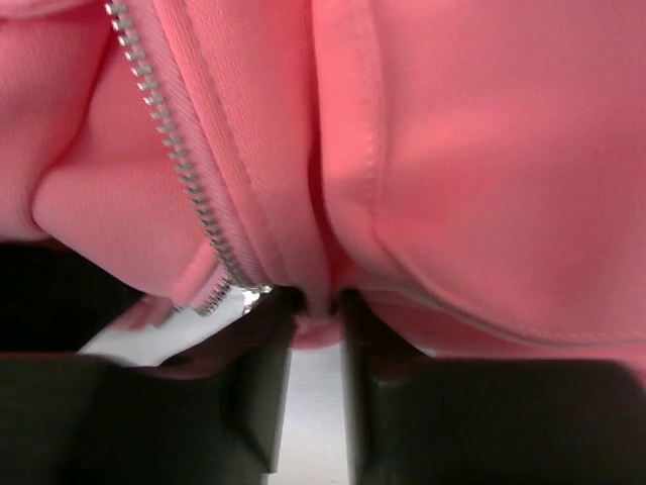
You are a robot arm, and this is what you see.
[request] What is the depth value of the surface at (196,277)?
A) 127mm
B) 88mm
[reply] A)
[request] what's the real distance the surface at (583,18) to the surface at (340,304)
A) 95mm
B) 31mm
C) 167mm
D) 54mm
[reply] A)
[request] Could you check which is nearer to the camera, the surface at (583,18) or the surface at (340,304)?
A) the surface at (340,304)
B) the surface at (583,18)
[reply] B)
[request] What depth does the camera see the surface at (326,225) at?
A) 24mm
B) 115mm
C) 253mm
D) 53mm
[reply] B)
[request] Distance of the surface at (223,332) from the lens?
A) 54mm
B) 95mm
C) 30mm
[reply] B)
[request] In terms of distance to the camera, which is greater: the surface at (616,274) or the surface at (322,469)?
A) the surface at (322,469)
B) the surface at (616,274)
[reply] A)
